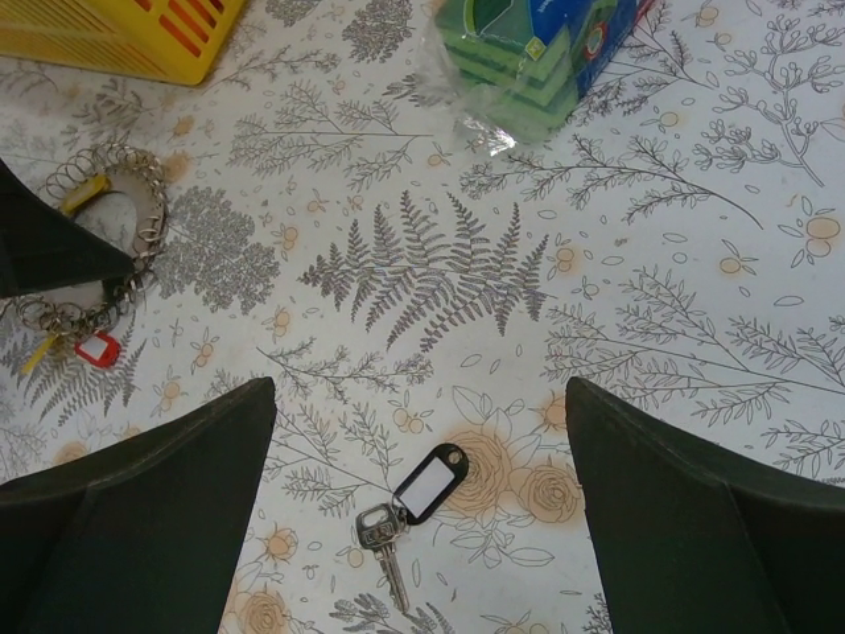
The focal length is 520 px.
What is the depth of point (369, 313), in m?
0.311
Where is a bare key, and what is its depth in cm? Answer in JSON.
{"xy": [379, 525], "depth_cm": 27.2}
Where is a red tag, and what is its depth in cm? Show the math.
Position in the image: (101, 350)
Opposite edges: (89, 362), (107, 334)
Size in pixels = √((107 − 89)² + (362 − 334)²) = 33 px
Real size ≈ 2.4 cm
Depth = focal length × real size / size in pixels = 520 × 2.4 / 33 = 37.8 cm
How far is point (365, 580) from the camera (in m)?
0.268
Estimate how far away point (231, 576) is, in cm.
11.7
